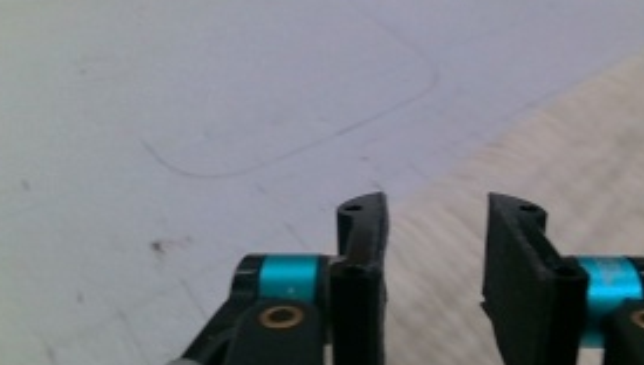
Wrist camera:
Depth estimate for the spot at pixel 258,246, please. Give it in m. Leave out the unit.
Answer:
0.178
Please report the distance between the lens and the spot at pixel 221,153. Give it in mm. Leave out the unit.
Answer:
211
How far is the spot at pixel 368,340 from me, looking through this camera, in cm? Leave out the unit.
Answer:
7.6
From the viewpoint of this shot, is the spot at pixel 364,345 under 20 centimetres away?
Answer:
Yes
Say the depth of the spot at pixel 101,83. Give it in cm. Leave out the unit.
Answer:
24.2
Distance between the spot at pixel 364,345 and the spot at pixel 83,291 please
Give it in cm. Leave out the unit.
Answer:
11.9
